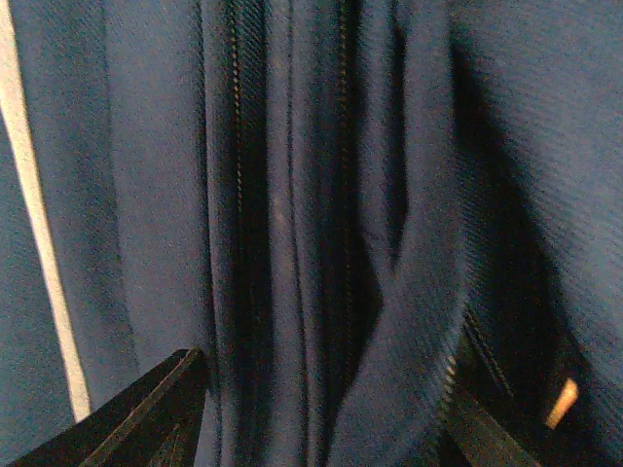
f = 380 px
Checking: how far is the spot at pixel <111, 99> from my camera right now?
about 9.8 cm
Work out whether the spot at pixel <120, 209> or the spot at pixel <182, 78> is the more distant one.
the spot at pixel <120, 209>
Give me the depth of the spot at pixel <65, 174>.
about 10.5 cm
